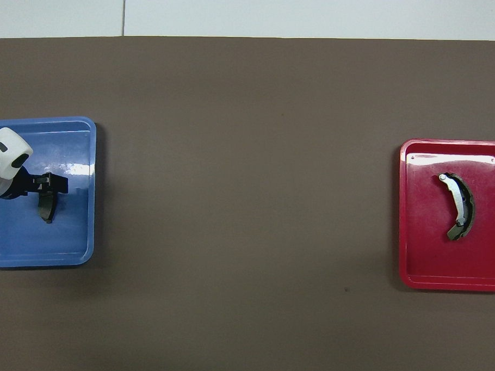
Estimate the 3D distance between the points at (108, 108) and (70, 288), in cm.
42.1
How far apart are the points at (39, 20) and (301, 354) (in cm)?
100.7
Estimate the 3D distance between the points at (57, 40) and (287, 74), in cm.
56.4
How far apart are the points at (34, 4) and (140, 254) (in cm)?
67.3
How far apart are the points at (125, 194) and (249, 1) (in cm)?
55.4
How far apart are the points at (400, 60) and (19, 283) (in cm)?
101.8
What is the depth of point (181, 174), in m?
0.867
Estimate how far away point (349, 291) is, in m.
0.838
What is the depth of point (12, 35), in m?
0.910
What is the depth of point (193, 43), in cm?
89.1
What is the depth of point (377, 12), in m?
0.916
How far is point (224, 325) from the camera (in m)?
0.822
